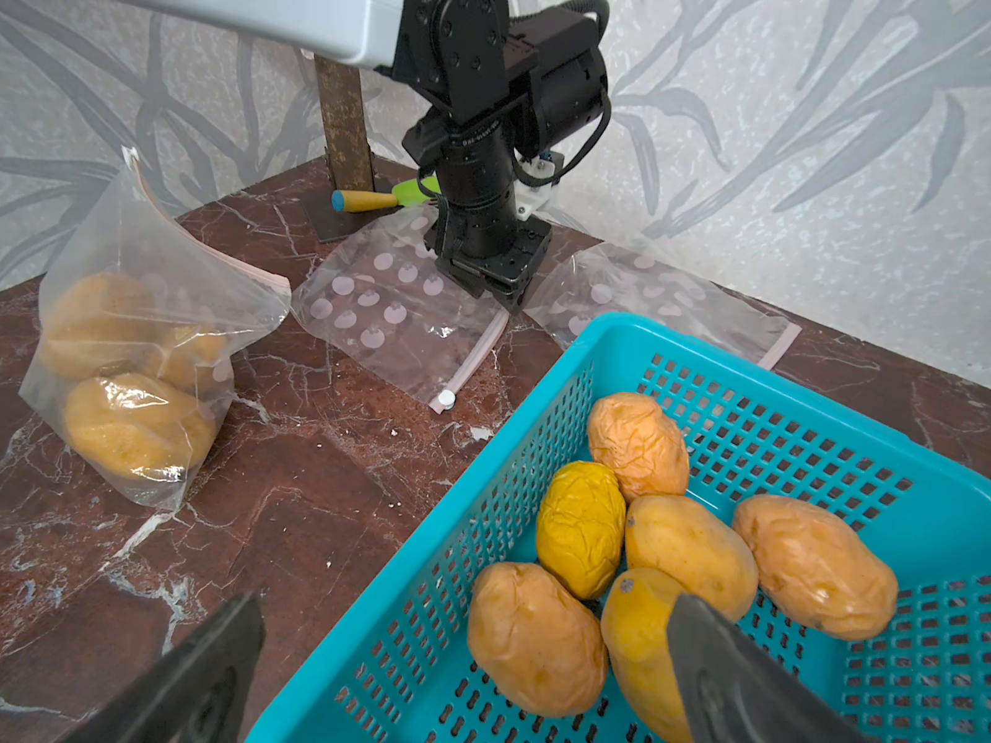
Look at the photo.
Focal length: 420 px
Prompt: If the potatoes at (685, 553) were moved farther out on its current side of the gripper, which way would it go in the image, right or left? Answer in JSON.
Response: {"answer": "right"}

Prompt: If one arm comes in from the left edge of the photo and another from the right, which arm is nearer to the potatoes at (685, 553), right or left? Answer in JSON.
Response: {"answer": "right"}

